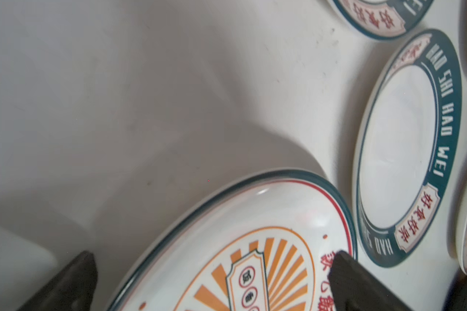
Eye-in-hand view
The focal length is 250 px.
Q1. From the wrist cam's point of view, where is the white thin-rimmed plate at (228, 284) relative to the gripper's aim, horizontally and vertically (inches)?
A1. 0.4 in right; 1.5 in down

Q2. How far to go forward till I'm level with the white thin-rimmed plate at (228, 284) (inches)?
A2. 0.7 in

